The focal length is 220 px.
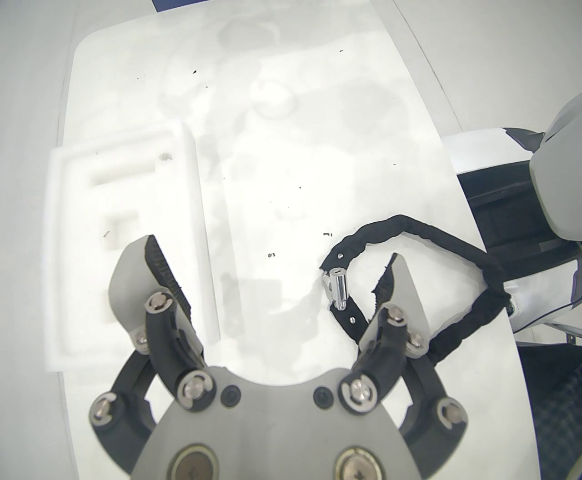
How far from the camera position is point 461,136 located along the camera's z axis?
24.93 inches

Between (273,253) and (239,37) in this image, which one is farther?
(239,37)

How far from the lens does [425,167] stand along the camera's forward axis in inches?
12.28

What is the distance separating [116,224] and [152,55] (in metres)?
0.335

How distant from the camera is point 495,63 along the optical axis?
1.136 meters

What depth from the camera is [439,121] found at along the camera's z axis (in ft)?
3.500

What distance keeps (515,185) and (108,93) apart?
0.975m

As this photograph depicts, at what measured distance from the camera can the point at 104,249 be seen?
0.881 ft

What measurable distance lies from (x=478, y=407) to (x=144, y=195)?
49.8cm

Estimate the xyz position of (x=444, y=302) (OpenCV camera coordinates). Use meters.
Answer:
(0.211, 0.075, 0.269)

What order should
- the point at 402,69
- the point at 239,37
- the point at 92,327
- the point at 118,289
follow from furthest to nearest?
the point at 239,37 > the point at 402,69 > the point at 92,327 > the point at 118,289

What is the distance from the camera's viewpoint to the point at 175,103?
0.349 metres

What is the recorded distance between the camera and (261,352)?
265mm

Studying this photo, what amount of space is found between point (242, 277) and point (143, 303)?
0.652 ft

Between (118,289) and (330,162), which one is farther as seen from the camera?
(330,162)

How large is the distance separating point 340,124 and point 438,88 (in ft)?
4.164

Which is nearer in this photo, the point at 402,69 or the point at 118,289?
the point at 118,289

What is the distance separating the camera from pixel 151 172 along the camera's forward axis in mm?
290

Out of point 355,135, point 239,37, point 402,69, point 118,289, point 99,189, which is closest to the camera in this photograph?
point 118,289

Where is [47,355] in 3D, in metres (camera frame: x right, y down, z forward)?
(-0.274, 0.132, 0.233)

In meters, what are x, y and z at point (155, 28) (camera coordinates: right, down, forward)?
(-0.240, -0.420, 0.389)

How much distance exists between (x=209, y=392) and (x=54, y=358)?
0.314 metres

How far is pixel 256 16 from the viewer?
386 mm
